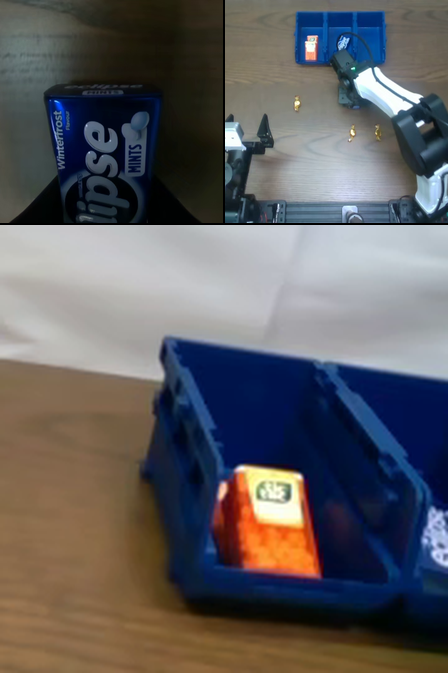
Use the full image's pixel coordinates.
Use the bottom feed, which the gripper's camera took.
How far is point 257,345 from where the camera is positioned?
0.63m

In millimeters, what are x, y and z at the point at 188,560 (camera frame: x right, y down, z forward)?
(-18, 52, 387)

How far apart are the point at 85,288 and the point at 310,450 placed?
0.672 ft

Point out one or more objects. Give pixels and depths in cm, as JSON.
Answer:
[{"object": "tray", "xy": [294, 594], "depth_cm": 39.0}, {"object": "orange candy", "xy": [269, 519], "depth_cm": 40.7}]

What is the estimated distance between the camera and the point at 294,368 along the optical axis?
0.50 meters

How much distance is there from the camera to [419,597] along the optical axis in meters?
0.40

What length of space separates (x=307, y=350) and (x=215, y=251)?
10.8 centimetres

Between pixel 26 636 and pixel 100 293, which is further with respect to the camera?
pixel 100 293

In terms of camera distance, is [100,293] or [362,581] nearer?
[362,581]

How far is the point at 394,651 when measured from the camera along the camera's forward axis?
1.371 feet

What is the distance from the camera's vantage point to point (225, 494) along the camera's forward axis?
0.42 meters

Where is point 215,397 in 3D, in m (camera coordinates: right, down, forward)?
(-0.007, -0.030, 0.496)

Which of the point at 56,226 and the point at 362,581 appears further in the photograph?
the point at 56,226

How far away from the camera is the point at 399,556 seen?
1.313 feet

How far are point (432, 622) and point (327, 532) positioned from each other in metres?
0.07

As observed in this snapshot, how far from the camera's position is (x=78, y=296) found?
577mm

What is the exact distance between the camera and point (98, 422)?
549mm

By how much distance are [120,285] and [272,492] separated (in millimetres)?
234
